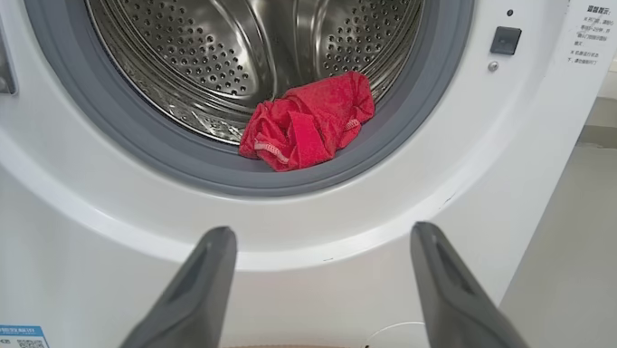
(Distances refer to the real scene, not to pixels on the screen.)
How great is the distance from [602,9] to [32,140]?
18.37 inches

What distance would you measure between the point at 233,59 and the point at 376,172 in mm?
389

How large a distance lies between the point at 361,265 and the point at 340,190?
87 millimetres

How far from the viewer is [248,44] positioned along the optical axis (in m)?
0.695

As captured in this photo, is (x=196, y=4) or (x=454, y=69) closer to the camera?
(x=454, y=69)

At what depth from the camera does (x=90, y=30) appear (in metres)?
0.363

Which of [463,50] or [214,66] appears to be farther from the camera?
[214,66]

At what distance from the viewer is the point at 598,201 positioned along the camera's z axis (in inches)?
40.41

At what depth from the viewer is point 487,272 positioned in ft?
1.535

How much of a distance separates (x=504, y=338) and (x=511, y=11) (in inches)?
13.44

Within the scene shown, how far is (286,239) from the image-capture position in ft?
1.461

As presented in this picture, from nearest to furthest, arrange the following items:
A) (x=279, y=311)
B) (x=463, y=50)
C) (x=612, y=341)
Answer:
(x=463, y=50) → (x=279, y=311) → (x=612, y=341)

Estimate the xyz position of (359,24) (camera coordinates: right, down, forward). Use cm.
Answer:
(7.7, -21.9, 65.6)

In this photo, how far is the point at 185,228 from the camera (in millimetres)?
431

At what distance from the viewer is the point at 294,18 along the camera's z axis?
0.671m

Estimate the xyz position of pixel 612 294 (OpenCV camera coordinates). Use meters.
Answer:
(0.560, 0.221, 0.758)

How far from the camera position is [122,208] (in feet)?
1.359

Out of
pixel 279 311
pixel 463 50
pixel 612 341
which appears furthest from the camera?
pixel 612 341

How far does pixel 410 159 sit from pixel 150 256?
26.1 centimetres

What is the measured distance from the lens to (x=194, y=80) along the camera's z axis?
2.380ft

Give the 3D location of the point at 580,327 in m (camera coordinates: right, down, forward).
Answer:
(0.453, 0.256, 0.687)

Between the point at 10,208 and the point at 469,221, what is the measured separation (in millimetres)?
416

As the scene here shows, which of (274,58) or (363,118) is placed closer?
(363,118)
